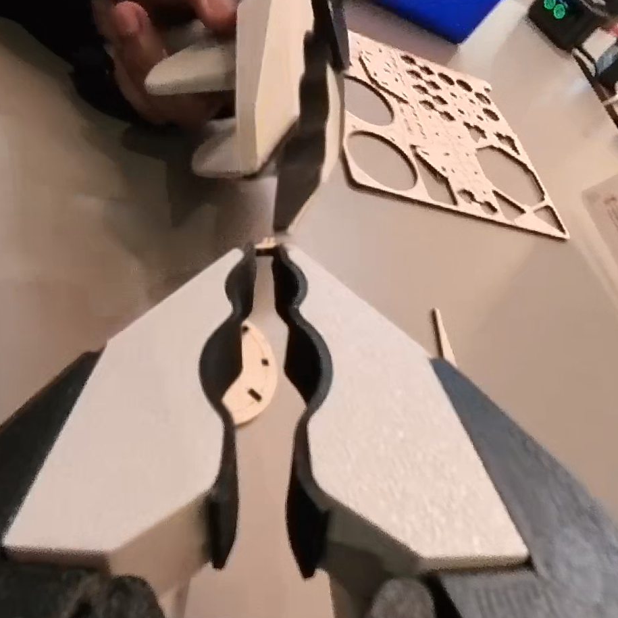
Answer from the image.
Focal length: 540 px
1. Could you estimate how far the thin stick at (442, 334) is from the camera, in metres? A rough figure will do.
0.28 m.
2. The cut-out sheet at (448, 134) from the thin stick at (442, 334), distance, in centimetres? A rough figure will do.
About 19 cm, straight-line.
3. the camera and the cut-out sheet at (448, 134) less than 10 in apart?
Nope
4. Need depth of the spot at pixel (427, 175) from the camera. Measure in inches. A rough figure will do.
Around 14 in.
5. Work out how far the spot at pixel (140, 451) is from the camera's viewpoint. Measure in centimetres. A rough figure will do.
Maybe 8 cm.
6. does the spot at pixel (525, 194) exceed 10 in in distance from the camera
Yep
